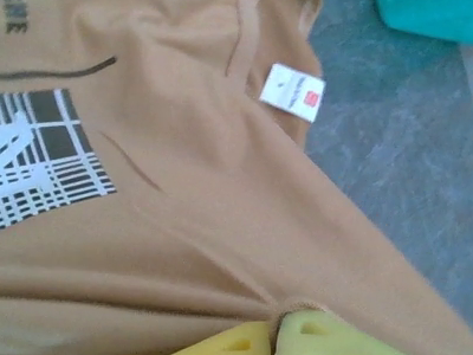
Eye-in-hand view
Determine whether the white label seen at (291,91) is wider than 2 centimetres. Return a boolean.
True
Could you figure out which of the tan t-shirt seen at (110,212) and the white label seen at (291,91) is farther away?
The white label lies farther out.
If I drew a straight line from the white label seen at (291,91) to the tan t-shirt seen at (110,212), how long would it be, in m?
Straight line: 0.135 metres.
